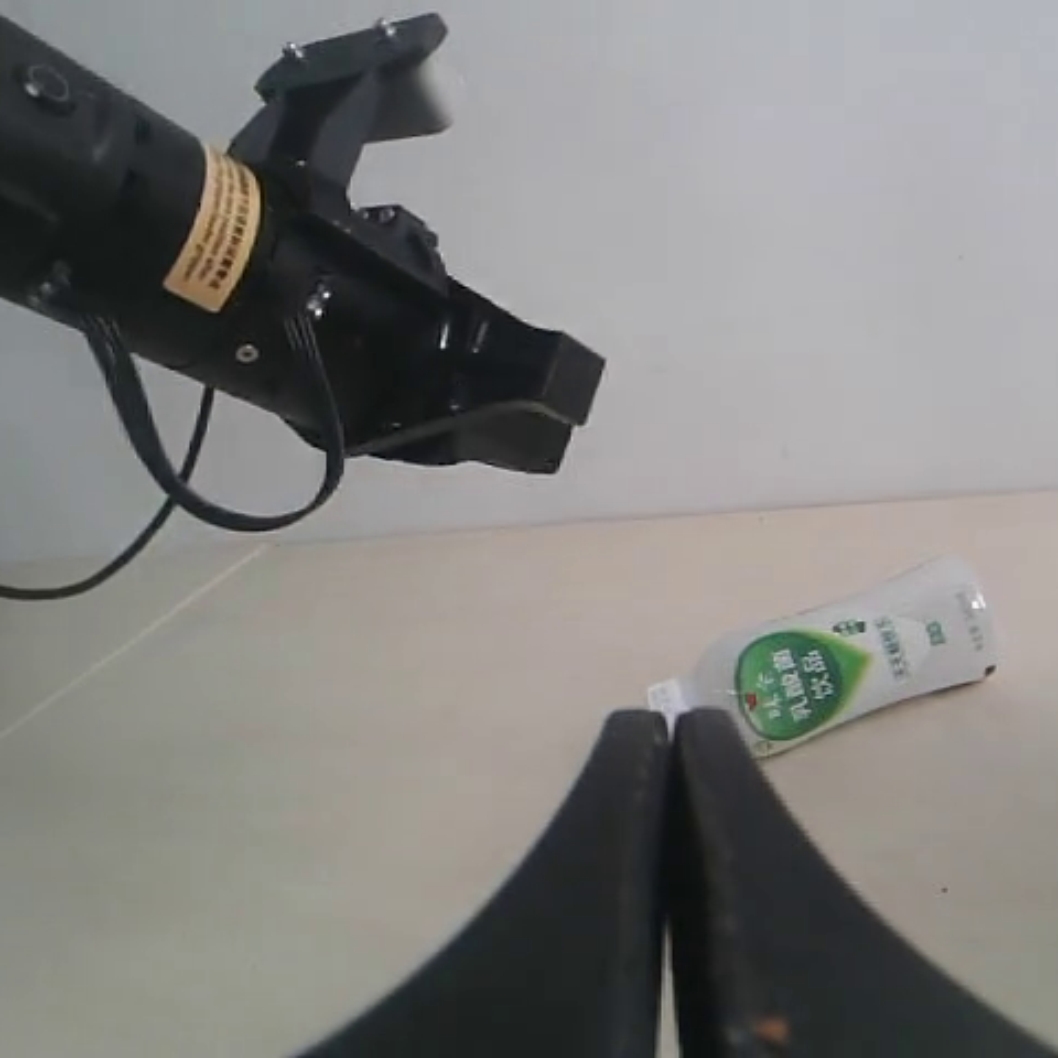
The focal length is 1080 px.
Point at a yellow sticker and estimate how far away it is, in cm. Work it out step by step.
Pixel: (212, 228)
Endpoints: (196, 305), (239, 164)
Size in the image = √((239 - 196)² + (305 - 164)²) = 147 px
True size ≈ 4.2 cm
Depth = focal length × true size / size in the image = 1080 × 4.2 / 147 = 30.9 cm
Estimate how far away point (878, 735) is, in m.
0.547
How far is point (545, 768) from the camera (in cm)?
60.9
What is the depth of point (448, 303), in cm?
34.5
